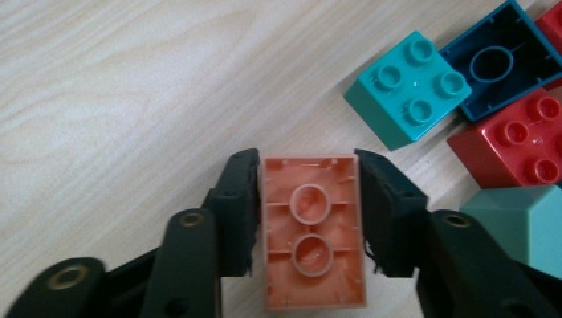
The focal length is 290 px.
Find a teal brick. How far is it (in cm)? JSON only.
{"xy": [406, 85], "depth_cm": 10.5}
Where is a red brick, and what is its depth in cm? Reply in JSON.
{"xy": [520, 139], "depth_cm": 10.1}
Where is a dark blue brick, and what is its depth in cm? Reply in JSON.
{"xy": [504, 60], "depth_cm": 10.7}
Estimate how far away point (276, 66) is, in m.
0.123
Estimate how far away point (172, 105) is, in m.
0.119
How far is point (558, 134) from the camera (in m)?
0.104
